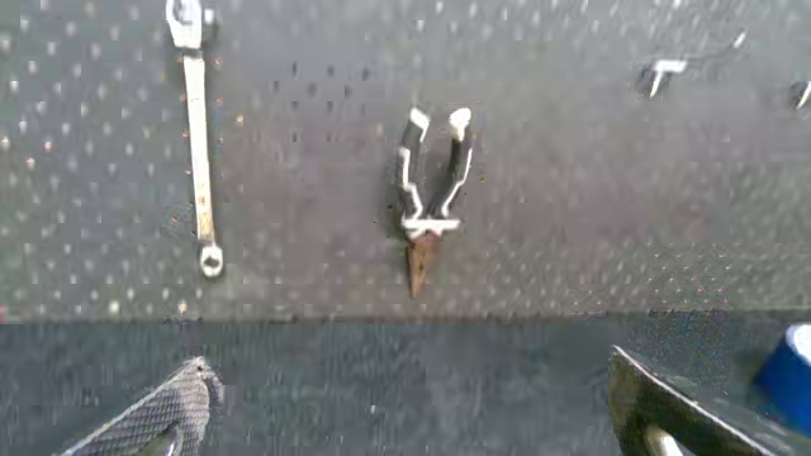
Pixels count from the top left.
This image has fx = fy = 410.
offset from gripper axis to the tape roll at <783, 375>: Right by 306 mm and down by 183 mm.
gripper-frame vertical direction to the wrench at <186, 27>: Up.
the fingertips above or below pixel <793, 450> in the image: Above.
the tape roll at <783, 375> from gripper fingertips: 406 mm.
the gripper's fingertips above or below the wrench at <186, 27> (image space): Below.
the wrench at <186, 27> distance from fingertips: 283 mm.
